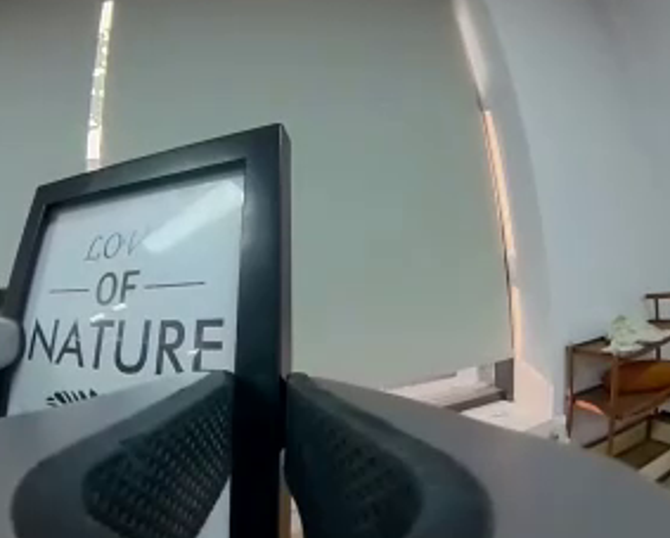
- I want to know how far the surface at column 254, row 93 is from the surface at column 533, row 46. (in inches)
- About 61.5 in
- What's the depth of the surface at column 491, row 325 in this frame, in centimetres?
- About 182.2 cm
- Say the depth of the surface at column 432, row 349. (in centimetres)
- About 172.2 cm
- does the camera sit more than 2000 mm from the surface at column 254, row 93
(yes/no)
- No
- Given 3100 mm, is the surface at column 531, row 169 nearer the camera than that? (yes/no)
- Yes
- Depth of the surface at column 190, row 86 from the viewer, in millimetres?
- About 1387 mm
